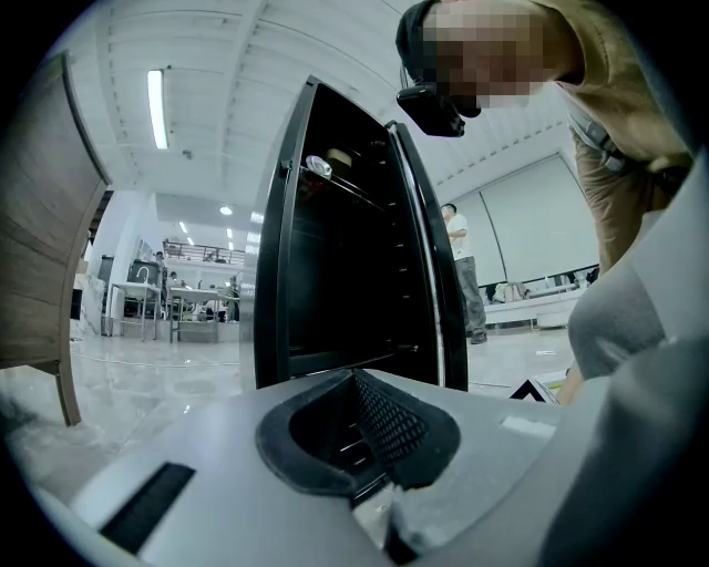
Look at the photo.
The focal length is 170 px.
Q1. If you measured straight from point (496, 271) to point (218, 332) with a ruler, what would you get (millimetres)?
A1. 4573

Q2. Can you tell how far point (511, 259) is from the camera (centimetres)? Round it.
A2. 215

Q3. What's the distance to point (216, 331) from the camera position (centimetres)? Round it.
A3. 203

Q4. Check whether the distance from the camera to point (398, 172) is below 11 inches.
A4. nope

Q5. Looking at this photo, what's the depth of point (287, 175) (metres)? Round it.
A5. 0.19

